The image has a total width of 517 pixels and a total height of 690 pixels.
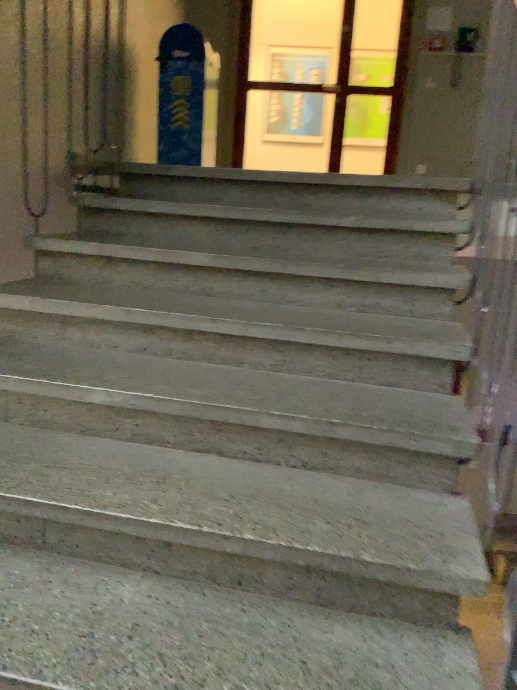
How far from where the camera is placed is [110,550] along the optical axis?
129cm

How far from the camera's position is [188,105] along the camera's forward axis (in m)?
4.24

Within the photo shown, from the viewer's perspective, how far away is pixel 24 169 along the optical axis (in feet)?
8.95

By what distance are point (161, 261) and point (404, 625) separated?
1.45m

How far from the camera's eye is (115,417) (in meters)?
1.57

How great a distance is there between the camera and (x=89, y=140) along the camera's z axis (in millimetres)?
3354

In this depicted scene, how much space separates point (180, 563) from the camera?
50.1 inches

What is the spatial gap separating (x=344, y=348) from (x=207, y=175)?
4.45 ft

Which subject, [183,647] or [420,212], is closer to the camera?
[183,647]

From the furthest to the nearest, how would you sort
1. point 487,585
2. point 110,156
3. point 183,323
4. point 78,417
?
1. point 110,156
2. point 183,323
3. point 78,417
4. point 487,585

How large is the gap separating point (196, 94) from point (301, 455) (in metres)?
3.52

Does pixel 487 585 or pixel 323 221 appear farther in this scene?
pixel 323 221

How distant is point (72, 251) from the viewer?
2209mm

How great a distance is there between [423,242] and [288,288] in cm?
56

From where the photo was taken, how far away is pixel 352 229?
2.18 metres

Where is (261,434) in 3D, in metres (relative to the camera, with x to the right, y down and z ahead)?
(0.01, 0.25, 1.48)

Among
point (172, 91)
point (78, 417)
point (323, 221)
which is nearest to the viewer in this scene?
point (78, 417)

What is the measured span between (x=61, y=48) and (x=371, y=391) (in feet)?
7.78

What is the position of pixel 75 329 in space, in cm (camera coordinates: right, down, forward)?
(-61, -3, 191)

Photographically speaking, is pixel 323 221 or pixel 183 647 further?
pixel 323 221

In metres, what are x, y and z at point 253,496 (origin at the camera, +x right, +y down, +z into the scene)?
(-0.01, 0.37, 1.34)

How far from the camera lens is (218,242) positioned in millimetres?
2201

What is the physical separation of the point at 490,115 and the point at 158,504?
5.85 ft
